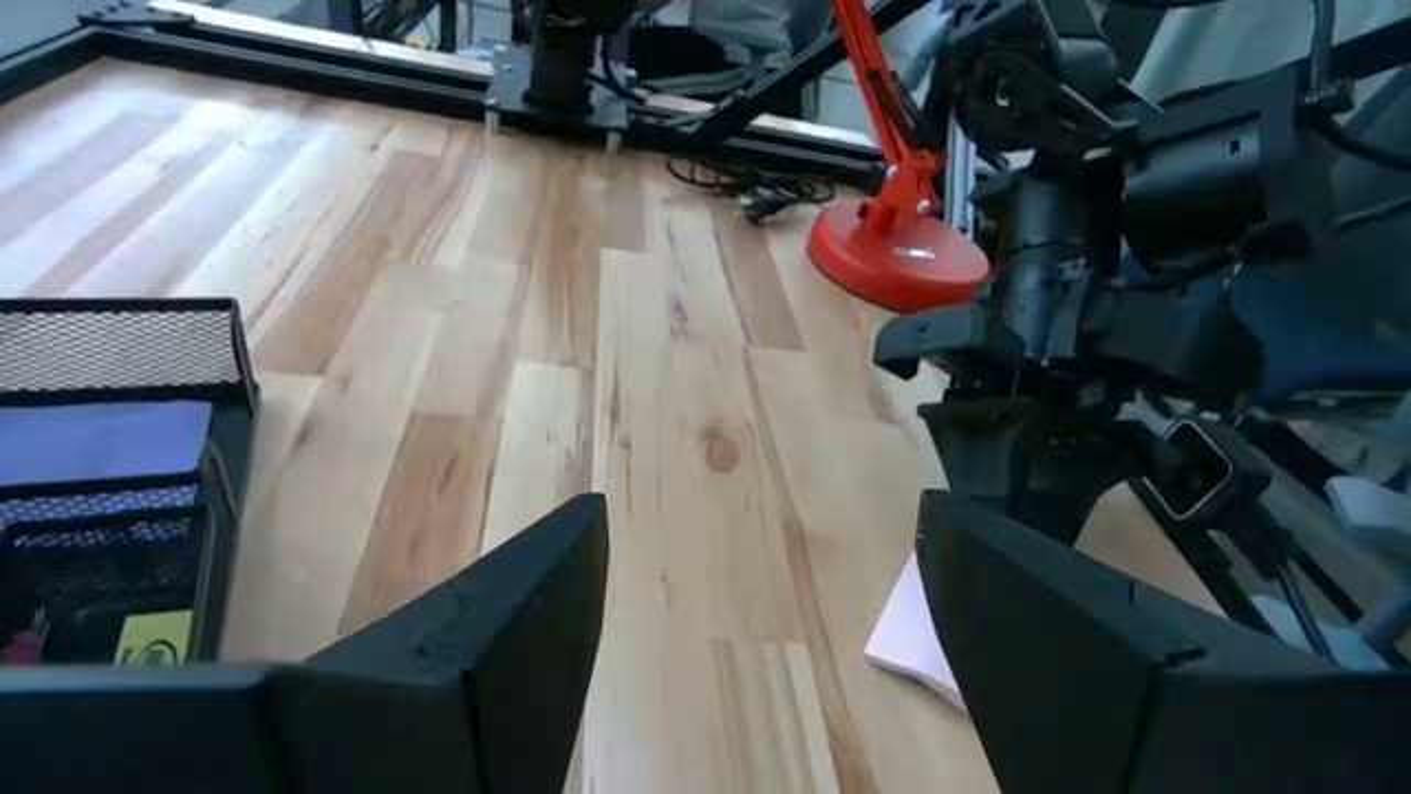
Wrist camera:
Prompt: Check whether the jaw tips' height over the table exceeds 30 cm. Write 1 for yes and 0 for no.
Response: 0

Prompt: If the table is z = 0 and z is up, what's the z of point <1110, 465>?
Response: It's 7.6 cm up.

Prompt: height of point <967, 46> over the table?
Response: It's 19.1 cm up.

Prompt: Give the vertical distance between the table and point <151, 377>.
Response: It's 1.8 cm up.

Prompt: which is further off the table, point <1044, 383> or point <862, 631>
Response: Point <1044, 383> is higher.

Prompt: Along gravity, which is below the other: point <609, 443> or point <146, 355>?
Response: It's point <609, 443>.

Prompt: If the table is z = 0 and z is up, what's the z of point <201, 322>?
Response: It's 4.6 cm up.

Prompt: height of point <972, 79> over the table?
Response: It's 17.9 cm up.

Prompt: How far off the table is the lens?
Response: It's 24.5 cm up.

